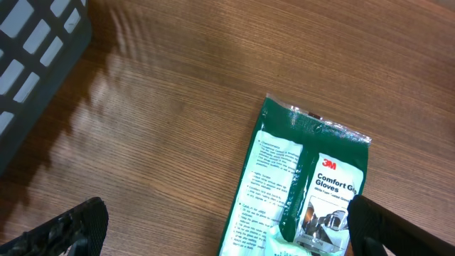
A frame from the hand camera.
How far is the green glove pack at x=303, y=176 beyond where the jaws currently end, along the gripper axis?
~12.3 cm
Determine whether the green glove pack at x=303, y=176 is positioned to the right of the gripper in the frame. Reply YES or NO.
YES
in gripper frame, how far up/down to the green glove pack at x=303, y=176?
down 7.9 cm
